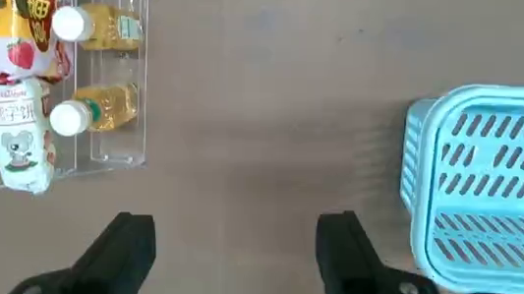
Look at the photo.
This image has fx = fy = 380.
For a two-finger grasp, how wide is the bottle at (100, 27)?
Answer:
5.8 centimetres
Length of the straight line joining the bottle at (100, 27) and the blue basket at (488, 189)?
Answer:
61.1 centimetres
